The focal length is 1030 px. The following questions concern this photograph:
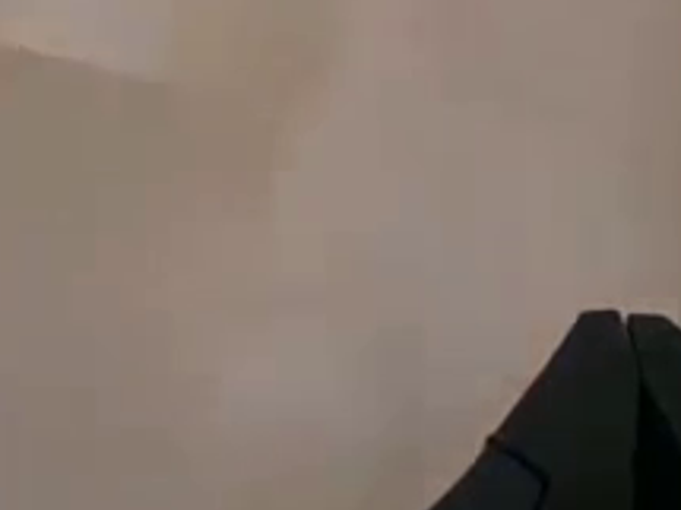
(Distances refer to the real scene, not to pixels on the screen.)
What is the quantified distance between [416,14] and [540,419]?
0.077m

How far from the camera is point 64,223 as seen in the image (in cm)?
13.7

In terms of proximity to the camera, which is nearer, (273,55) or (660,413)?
(660,413)

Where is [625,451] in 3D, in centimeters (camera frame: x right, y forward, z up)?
(2.1, 7.3, -1.4)

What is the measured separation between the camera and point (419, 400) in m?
0.128

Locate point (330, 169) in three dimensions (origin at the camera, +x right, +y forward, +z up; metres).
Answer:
(-0.001, 0.136, 0.011)

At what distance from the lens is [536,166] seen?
0.440ft

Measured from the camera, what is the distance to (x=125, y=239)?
0.136 meters

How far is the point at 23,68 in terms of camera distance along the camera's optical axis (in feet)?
0.467

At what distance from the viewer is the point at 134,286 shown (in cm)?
13.4

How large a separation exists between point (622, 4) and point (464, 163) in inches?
1.29

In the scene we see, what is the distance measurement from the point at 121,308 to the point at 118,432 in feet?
0.049

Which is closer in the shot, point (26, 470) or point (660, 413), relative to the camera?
point (660, 413)

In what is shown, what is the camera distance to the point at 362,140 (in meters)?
0.137

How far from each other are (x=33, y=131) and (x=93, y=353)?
0.099ft

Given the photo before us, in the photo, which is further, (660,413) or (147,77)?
(147,77)

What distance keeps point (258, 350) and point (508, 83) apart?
1.88 inches

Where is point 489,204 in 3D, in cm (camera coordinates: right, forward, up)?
(2.0, 13.3, 0.7)

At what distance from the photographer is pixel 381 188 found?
0.443 feet

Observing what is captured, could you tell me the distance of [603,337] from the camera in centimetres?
9.8

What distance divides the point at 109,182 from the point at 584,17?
6.7 cm
